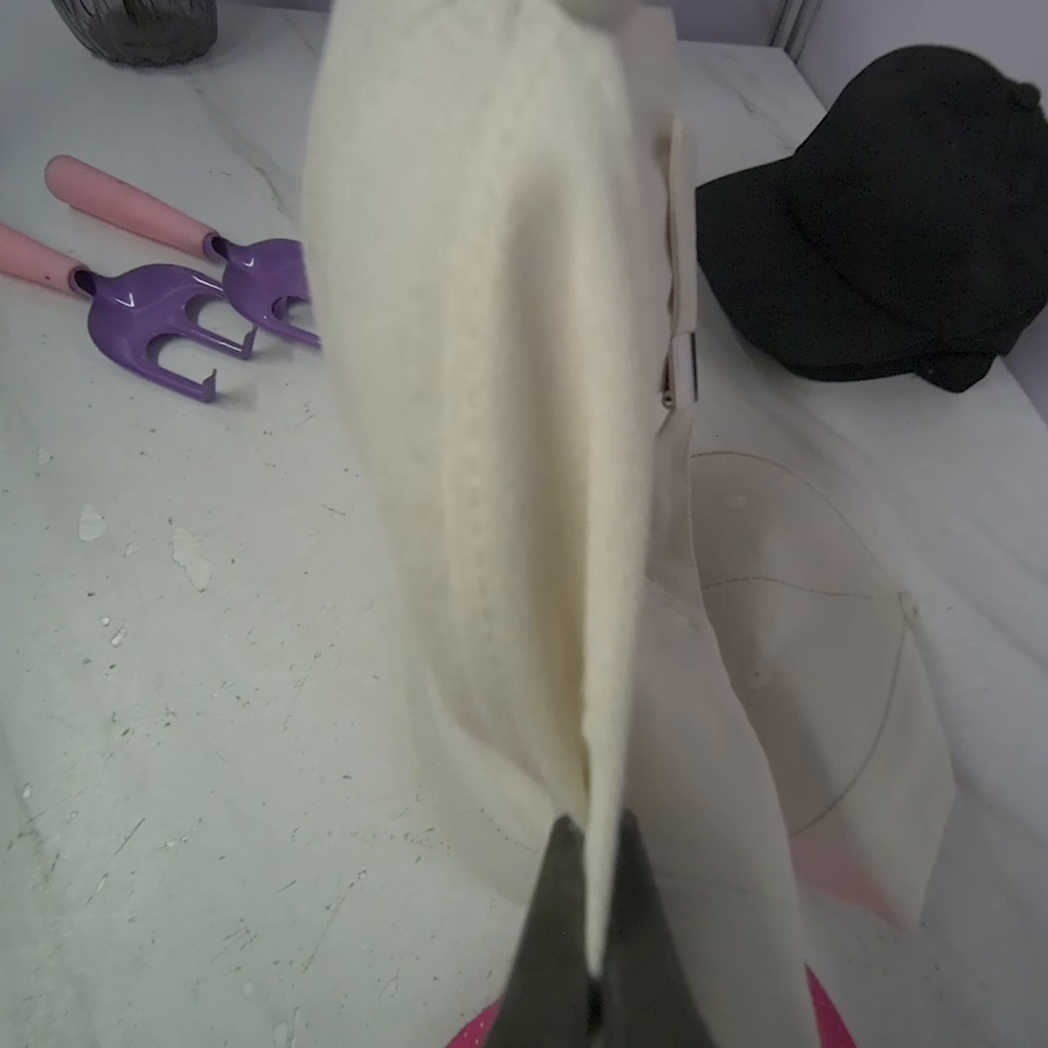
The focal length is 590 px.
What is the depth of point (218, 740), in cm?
24.1
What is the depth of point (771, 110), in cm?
57.3
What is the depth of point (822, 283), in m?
0.382
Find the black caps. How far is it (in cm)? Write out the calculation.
Position in the image: (914, 210)
Edge pixels: (822, 120), (994, 357)
Size in pixels = √((994 − 822)² + (357 − 120)²) = 293 px
Actual size ≈ 18.6 cm
Depth = focal length × actual size ÷ size in pixels = 590 × 18.6 ÷ 293 = 37.5 cm
